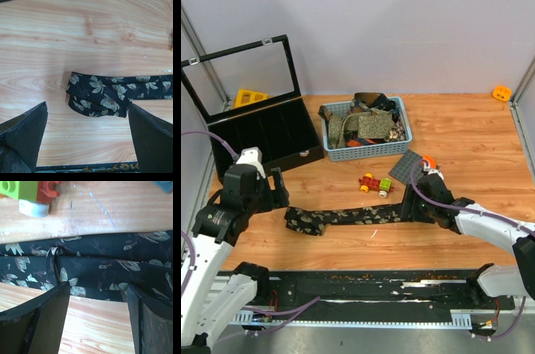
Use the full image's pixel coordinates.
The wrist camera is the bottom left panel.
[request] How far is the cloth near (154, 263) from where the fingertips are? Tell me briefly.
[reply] Roughly 2.2 inches.
